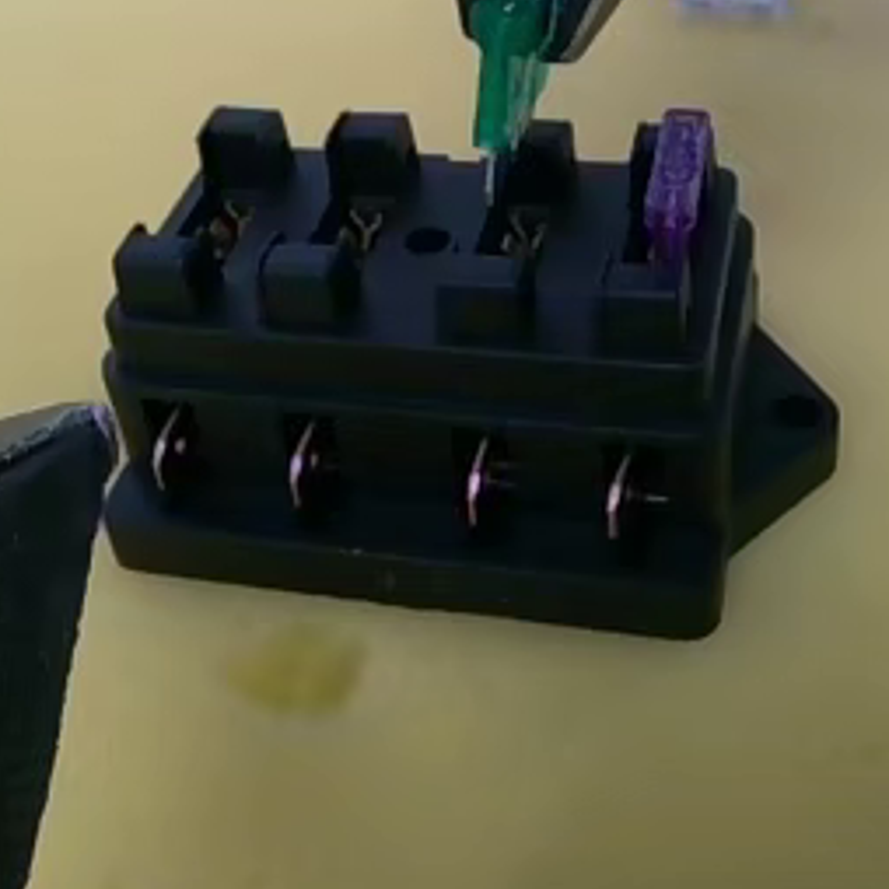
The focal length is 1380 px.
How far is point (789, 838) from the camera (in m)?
0.113
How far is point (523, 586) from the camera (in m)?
0.133
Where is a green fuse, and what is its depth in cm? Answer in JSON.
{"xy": [516, 8], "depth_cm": 11.6}
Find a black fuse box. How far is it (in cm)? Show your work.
Position in the image: (400, 386)
Endpoints: (111, 331), (826, 395)
Apparent size = sqrt((826 - 111)**2 + (395 - 331)**2) = 718 px
True size ~ 7.4 cm
Distance from the camera = focal length * true size / apparent size = 1380 * 7.4 / 718 = 14.2 cm
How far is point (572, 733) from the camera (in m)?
0.125
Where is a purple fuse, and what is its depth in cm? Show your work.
Position in the image: (687, 134)
Endpoints: (662, 264), (691, 110)
Apparent size = sqrt((691 - 662)**2 + (264 - 110)**2) = 157 px
True size ~ 1.5 cm
Distance from the camera = focal length * true size / apparent size = 1380 * 1.5 / 157 = 13.2 cm
